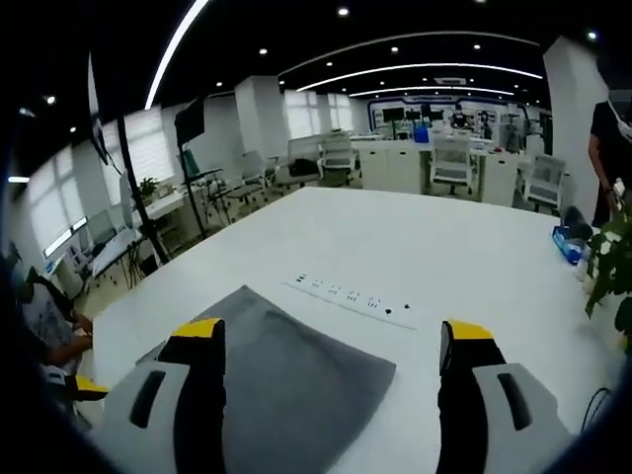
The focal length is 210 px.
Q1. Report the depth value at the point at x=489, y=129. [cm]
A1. 391.5 centimeters

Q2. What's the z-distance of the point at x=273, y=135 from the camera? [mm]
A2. 3967 millimeters

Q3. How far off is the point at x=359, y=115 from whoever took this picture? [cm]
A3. 572.6 centimeters

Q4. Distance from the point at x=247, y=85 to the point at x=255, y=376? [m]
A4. 4.744 meters

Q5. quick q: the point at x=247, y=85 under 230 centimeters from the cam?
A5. no

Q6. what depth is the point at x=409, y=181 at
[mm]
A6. 2351 millimeters

